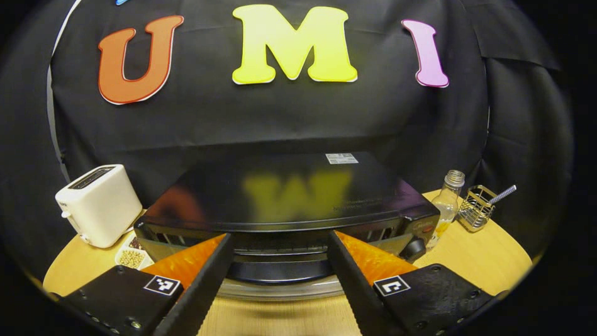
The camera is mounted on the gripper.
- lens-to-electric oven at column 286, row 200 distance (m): 0.197
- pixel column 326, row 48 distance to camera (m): 0.425
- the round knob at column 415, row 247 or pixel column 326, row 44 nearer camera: round knob at column 415, row 247
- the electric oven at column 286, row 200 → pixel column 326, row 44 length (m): 0.460
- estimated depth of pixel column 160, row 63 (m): 0.352
